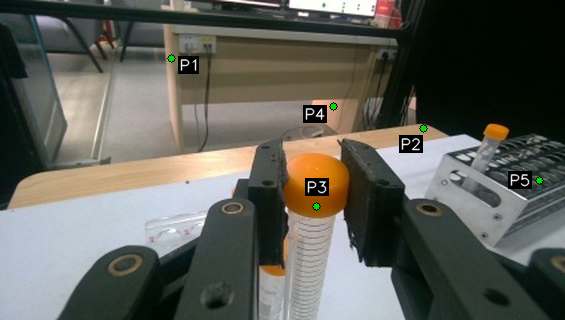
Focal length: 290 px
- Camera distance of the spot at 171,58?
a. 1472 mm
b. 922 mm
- a.
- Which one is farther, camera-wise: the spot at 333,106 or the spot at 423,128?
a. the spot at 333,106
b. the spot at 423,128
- a.
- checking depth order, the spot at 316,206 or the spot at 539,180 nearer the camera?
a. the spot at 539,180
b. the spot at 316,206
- b.
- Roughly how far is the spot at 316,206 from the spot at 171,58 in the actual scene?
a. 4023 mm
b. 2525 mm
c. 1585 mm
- c.
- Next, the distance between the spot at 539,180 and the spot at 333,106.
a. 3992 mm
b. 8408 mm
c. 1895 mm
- c.
